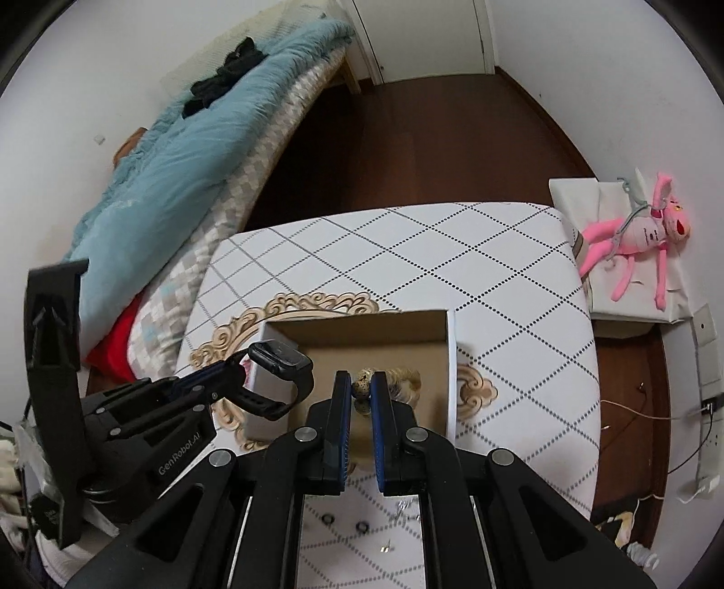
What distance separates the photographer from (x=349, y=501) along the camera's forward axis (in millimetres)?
230

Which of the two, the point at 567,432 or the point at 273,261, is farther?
the point at 273,261

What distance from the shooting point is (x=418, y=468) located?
69 mm

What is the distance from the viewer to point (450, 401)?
0.184 m

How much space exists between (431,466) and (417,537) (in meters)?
0.222

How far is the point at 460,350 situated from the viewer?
0.870ft

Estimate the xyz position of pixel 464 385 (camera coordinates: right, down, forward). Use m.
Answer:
(0.101, 0.075, 0.250)

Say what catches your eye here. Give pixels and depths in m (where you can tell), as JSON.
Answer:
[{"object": "table", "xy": [498, 272], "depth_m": 0.286}, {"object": "open cardboard box", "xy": [358, 329], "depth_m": 0.262}, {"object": "bead bracelet", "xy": [398, 378]}]

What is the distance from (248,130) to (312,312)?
0.537 m

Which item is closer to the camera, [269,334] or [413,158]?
[269,334]

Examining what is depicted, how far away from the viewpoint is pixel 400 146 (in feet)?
3.764

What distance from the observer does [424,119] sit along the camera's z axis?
1.214 metres

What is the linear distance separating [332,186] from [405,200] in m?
0.354

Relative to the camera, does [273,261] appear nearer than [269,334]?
No

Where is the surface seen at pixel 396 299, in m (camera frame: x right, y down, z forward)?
(0.041, -0.009, 0.311)

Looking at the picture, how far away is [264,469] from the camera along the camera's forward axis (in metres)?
0.062

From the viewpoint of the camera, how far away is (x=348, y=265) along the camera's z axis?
35.3cm

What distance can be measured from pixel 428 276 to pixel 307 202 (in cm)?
98.2
